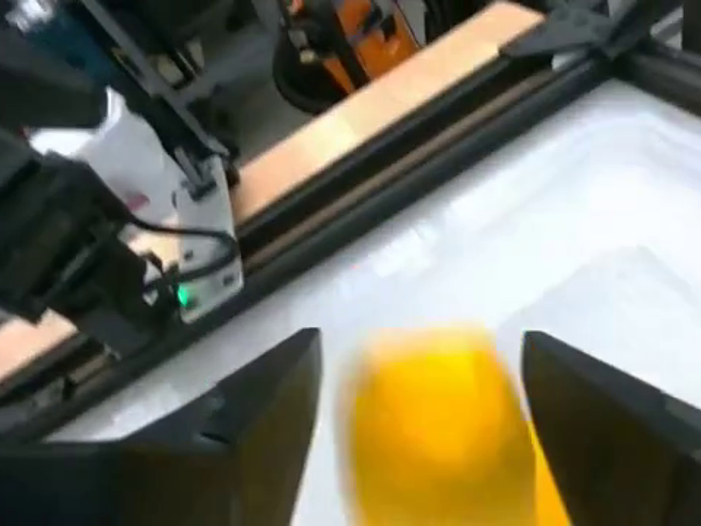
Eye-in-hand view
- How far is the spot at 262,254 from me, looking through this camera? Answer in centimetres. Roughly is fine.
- About 33 cm.
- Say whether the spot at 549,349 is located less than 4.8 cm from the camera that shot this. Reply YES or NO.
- NO.
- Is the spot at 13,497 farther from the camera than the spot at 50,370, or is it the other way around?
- I think the spot at 50,370.
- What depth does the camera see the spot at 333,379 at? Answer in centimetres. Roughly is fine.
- Around 26 cm.
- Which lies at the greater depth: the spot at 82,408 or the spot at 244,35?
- It's the spot at 244,35.
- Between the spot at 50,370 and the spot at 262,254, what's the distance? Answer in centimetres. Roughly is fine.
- Around 19 cm, point to point.
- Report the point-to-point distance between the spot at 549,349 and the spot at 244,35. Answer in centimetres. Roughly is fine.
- Straight line: 294 cm.
